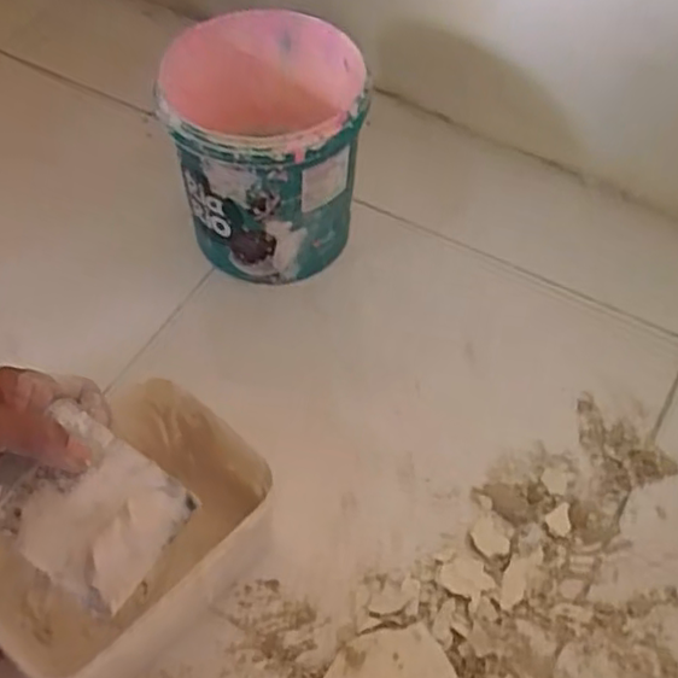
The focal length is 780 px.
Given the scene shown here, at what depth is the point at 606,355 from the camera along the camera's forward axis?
0.675m

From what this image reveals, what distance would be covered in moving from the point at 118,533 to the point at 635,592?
14.60 inches

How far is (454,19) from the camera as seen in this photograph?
81.0 cm

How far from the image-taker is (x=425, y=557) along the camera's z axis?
1.831ft

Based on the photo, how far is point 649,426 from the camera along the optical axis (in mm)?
628

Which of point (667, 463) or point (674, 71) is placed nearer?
point (667, 463)

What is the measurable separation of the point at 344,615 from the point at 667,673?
0.732ft

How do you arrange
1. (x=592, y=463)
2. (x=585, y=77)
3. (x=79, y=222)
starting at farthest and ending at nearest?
(x=79, y=222)
(x=585, y=77)
(x=592, y=463)

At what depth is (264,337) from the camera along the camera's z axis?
2.494 feet

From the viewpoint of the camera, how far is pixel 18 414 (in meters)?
0.407

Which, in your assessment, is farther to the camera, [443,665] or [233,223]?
[233,223]

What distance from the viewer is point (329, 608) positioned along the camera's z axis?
0.539 metres

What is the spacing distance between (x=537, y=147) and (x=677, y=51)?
0.521ft

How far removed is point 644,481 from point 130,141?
0.624m

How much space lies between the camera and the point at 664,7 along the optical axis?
2.245 feet

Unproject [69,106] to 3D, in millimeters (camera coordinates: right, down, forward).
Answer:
(-311, -264, 923)

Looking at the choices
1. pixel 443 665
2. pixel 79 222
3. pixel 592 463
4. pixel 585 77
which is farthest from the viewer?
pixel 79 222

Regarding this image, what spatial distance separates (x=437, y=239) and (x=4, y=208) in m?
0.507

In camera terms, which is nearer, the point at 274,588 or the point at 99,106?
the point at 274,588

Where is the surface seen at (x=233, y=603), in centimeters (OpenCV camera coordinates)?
(-7.6, 19.0, 53.8)

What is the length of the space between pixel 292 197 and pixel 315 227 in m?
0.043

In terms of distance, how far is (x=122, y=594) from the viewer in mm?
391

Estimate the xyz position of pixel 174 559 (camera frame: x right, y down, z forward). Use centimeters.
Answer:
(-12.0, 16.1, 55.2)
